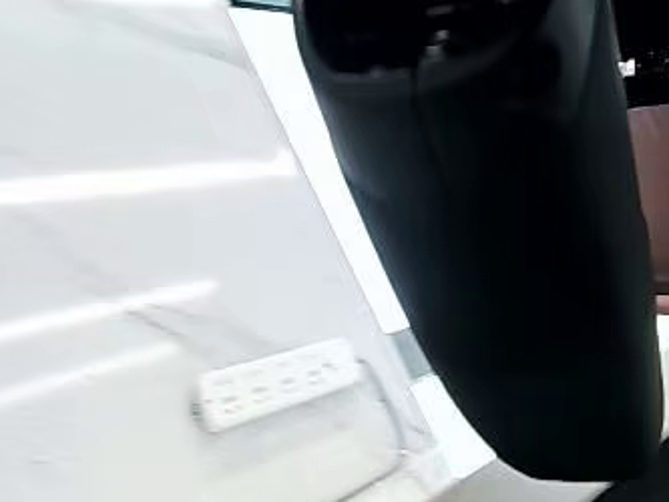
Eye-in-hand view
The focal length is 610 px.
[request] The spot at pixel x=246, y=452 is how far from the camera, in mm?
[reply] Looks like 654 mm.
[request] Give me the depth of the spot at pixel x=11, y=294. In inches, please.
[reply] The spot at pixel x=11, y=294 sits about 25.3 in away.
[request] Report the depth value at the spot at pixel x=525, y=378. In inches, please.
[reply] Around 2.4 in.
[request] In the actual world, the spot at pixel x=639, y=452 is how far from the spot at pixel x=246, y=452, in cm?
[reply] About 62.7 cm.
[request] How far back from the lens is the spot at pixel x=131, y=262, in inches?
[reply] I'd estimate 27.4 in.
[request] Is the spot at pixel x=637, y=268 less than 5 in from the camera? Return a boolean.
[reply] True
